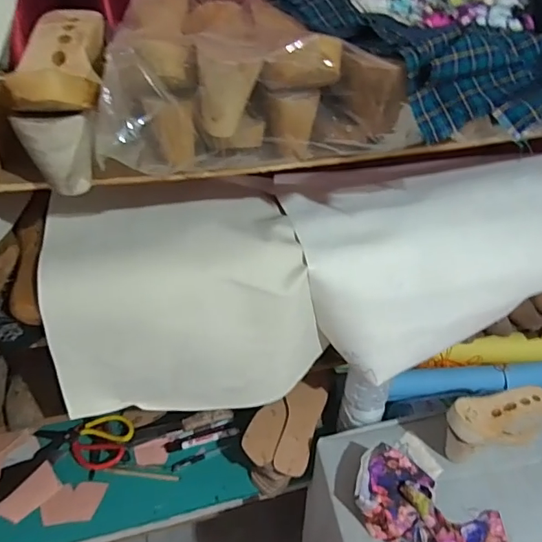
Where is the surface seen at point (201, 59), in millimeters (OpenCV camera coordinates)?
(-62, -193, 451)

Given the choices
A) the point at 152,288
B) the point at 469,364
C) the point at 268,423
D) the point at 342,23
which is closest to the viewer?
the point at 342,23

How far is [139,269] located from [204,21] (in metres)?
0.316

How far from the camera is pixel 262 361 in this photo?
2.308 ft

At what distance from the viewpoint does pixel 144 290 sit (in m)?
0.660

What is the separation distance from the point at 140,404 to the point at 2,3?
20.32 inches

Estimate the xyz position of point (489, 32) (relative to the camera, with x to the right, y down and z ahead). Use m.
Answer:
(0.224, -0.243, 0.472)

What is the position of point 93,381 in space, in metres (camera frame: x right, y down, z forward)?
(-0.237, 0.151, 0.674)

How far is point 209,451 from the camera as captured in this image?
1.012 m

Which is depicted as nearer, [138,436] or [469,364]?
[138,436]

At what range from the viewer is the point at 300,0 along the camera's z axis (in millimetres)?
574

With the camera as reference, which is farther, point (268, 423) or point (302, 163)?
point (268, 423)

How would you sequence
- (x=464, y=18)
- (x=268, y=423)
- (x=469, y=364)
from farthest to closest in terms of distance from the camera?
(x=469, y=364), (x=268, y=423), (x=464, y=18)

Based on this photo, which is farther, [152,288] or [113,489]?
[113,489]

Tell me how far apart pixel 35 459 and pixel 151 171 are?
0.782m

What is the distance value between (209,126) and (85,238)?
28.8 cm

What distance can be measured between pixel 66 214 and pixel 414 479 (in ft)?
2.223

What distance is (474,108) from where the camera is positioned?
18.22 inches

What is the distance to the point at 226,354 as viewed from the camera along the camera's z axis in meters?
0.701

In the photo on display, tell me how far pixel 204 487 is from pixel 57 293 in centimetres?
53.9

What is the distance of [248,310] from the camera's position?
0.674 meters

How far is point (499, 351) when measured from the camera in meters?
1.229

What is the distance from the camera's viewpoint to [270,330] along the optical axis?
68.4 centimetres
